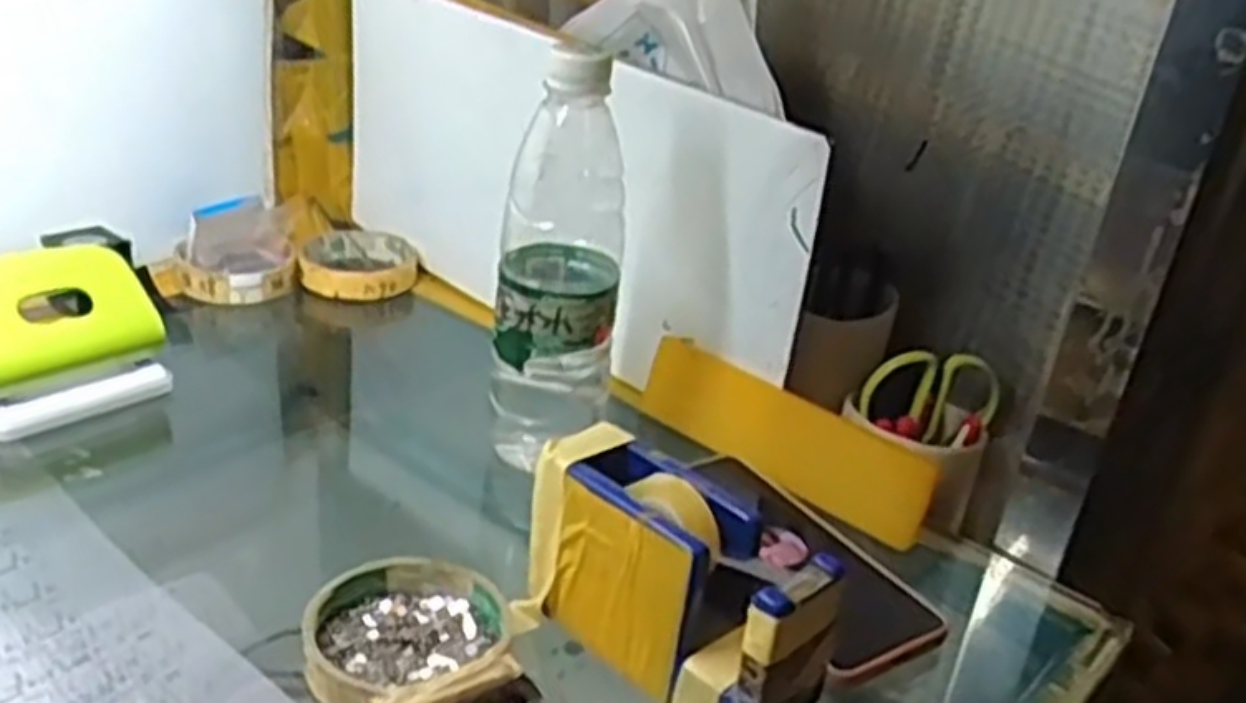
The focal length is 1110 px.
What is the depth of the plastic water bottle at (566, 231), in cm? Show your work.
Opposite edges: (571, 42), (528, 474)
True size ≈ 23.1 cm
Apparent size = √((571 - 528)² + (474 - 42)²) = 434 px
Depth = focal length · true size / apparent size = 1110 · 23.1 / 434 = 59.1 cm
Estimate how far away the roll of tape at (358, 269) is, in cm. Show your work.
Opposite edges: (297, 265), (419, 265)
True size ≈ 9.2 cm
Apparent size = 419 - 297 = 122 px
Depth = focal length · true size / apparent size = 1110 · 9.2 / 122 = 83.7 cm
